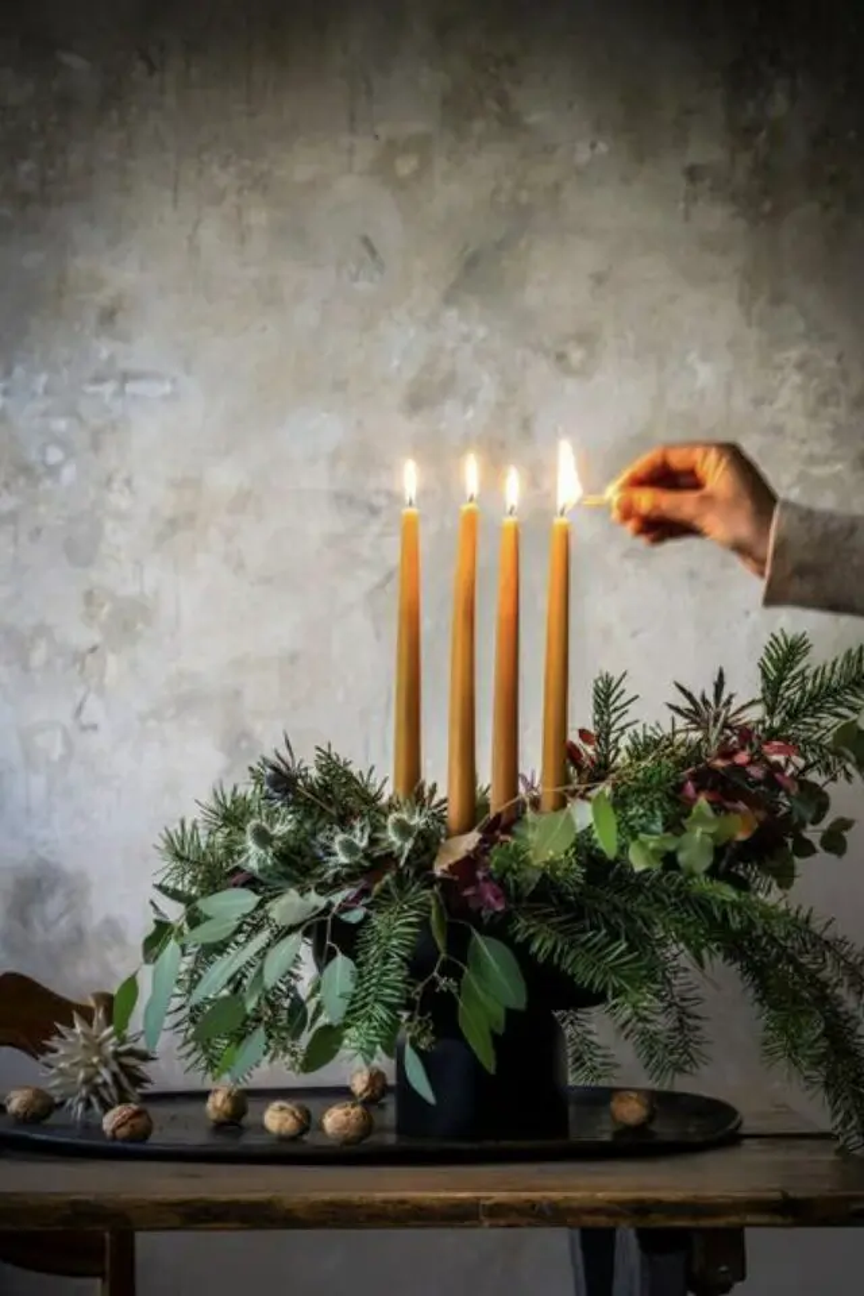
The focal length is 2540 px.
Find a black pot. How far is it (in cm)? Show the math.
Location: (462, 1071)
Edge pixels: (421, 930), (535, 1138)
Span in the image = √((535 - 421)² + (1138 - 930)²) = 237 px
Actual span ≈ 17.4 cm
Depth = focal length × actual span / span in the image = 2540 × 17.4 / 237 = 186.5 cm
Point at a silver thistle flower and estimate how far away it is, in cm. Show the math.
Location: (95, 1067)
Edge pixels: (45, 1056), (147, 1076)
Span in the image = √((147 - 45)² + (1076 - 1056)²) = 104 px
Actual span ≈ 8.2 cm
Depth = focal length × actual span / span in the image = 2540 × 8.2 / 104 = 200.3 cm
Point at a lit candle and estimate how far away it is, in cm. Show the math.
Location: (463, 671)
Edge pixels: (458, 833), (469, 455)
Span in the image = √((469 - 458)² + (833 - 455)²) = 378 px
Actual span ≈ 27.9 cm
Depth = focal length × actual span / span in the image = 2540 × 27.9 / 378 = 187.5 cm
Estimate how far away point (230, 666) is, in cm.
256.2
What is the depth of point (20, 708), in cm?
254.3
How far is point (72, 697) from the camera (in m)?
2.548
